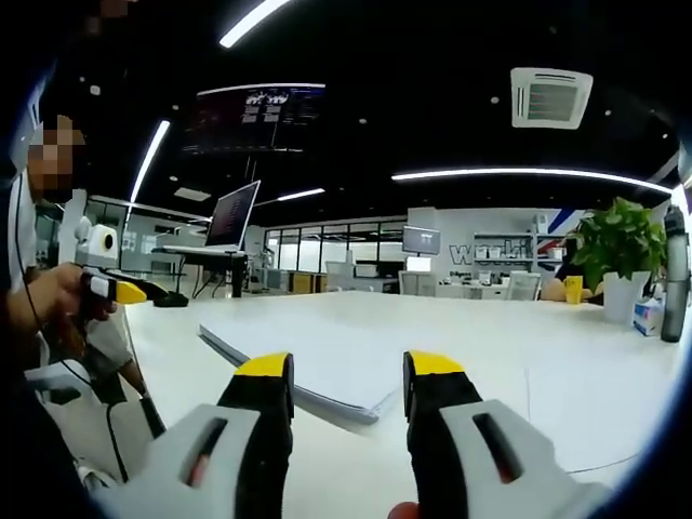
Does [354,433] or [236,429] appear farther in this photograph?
[354,433]

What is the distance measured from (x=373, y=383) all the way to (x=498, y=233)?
5474mm

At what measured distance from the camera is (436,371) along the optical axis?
0.262 ft

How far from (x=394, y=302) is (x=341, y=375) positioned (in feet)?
2.530

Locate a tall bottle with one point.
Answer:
(676, 276)

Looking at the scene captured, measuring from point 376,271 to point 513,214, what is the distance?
358.4cm

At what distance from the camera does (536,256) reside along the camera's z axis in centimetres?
364.5

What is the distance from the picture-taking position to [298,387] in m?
0.163

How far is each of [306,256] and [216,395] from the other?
18.216 ft

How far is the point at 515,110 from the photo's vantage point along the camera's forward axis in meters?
1.471

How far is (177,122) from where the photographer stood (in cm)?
208.8

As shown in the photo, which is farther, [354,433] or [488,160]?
[488,160]

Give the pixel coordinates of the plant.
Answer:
[616,249]

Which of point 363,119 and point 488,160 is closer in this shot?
point 363,119

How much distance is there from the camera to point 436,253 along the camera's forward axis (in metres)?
3.160

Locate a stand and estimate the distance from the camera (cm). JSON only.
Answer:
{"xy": [205, 251], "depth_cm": 55.0}

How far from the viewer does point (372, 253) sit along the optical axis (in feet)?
18.223

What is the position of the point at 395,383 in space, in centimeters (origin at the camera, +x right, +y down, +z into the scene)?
(4.2, 11.1, 17.4)

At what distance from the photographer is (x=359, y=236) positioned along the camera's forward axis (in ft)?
18.473

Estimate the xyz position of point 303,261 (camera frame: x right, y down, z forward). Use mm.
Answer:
(-1092, 118, 5621)
